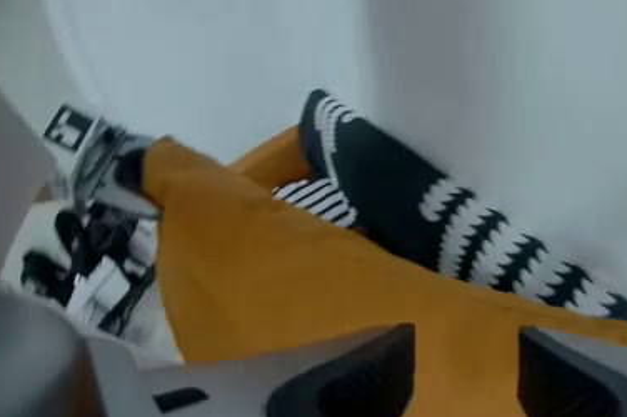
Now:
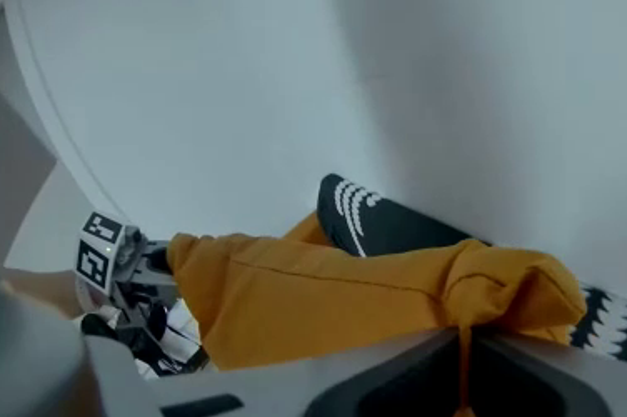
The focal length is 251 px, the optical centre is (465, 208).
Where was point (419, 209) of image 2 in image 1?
[393, 134]
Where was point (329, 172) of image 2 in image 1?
[315, 87]
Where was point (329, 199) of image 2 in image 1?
[310, 114]
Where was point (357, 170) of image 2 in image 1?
[340, 85]
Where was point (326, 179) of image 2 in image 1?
[311, 94]
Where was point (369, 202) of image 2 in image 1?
[345, 119]
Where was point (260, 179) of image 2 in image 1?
[250, 86]
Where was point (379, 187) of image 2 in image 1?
[357, 105]
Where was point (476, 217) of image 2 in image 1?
[436, 143]
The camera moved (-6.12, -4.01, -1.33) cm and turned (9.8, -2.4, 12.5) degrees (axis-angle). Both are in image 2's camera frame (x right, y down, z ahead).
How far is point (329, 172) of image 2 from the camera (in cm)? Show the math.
In image 1: (315, 87)
Lens distortion: too large to triangulate
Estimated depth ≈ 84.1 cm
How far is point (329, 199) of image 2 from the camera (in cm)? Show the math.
In image 1: (310, 114)
Lens distortion: too large to triangulate
Estimated depth ≈ 82.1 cm
